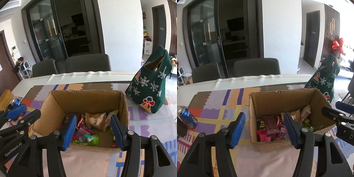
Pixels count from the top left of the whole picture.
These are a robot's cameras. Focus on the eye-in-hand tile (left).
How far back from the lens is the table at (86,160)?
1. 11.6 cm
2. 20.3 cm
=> 2
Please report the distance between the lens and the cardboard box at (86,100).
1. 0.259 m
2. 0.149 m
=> 1
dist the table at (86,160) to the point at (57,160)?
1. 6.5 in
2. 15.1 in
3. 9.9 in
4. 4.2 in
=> 3
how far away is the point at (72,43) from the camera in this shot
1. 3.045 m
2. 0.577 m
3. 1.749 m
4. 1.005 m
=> 1
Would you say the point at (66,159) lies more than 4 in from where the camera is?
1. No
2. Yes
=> 2
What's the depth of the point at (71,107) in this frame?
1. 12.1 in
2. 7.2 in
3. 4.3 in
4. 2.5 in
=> 1
